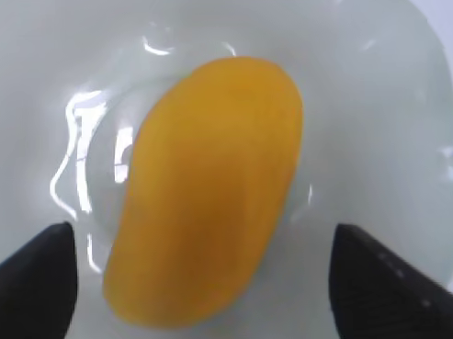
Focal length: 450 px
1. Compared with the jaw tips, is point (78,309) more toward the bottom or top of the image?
Bottom
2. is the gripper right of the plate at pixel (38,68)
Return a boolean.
True
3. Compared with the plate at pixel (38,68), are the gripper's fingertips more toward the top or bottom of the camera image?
Bottom
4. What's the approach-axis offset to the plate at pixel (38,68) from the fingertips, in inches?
Approximately 3.4 inches
